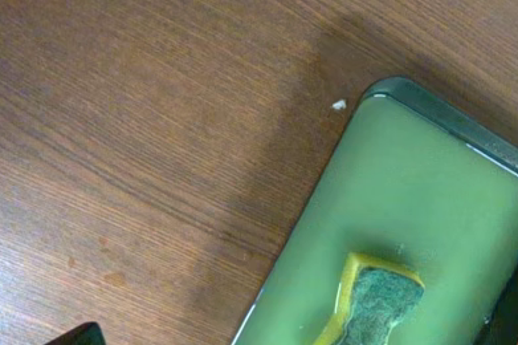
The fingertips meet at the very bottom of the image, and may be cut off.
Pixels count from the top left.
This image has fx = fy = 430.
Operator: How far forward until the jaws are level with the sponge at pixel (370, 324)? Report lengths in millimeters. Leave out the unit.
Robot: 157
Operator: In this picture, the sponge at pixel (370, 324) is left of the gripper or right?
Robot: right
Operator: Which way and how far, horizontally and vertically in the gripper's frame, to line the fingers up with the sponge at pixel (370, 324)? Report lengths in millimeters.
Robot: right: 34, down: 142
